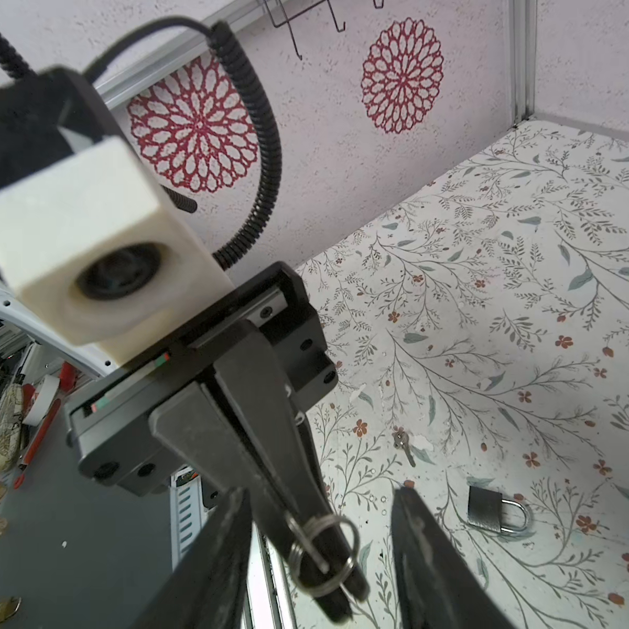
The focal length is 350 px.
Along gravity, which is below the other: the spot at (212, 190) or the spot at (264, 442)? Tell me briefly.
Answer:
The one that's lower is the spot at (212, 190).
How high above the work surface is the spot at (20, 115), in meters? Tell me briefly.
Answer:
Measured up from the work surface, the spot at (20, 115) is at 0.389 metres.
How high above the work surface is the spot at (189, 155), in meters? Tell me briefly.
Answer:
Measured up from the work surface, the spot at (189, 155) is at 0.238 metres.
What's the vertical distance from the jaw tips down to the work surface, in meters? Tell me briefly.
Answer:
To bring its tips level with the work surface, the hand must descend 0.294 metres.
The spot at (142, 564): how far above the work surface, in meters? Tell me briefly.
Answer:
Relative to the work surface, the height of the spot at (142, 564) is 0.000 metres.
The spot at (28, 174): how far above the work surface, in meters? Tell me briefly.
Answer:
The spot at (28, 174) is 0.382 metres above the work surface.
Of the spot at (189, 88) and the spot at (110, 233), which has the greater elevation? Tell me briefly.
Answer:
The one that's higher is the spot at (110, 233).
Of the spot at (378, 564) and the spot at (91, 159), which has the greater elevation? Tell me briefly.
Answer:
Of the spot at (378, 564) and the spot at (91, 159), the spot at (91, 159) is higher.
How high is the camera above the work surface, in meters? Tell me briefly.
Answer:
The lens's height over the work surface is 0.389 metres.
